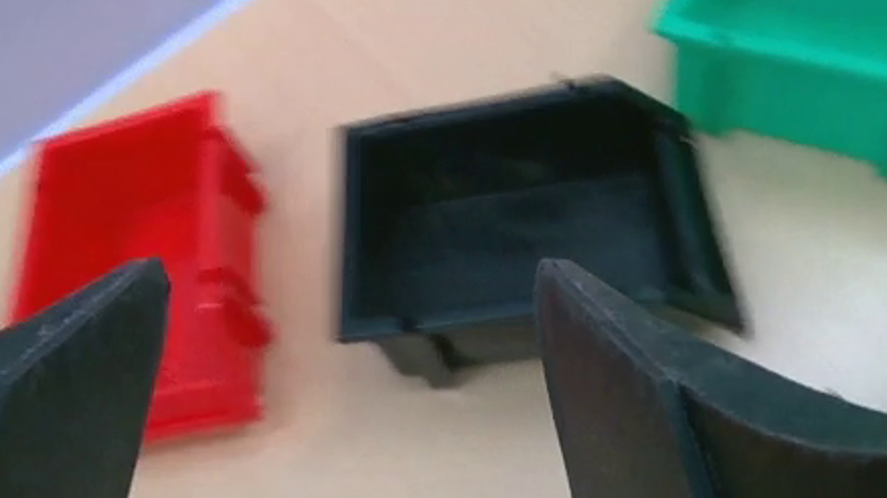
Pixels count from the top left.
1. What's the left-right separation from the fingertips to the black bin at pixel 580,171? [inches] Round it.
5 in right.
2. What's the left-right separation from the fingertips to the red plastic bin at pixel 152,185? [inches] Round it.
5 in left.
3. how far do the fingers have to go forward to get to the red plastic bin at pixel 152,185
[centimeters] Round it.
23 cm.
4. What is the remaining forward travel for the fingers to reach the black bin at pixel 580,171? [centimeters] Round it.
20 cm.
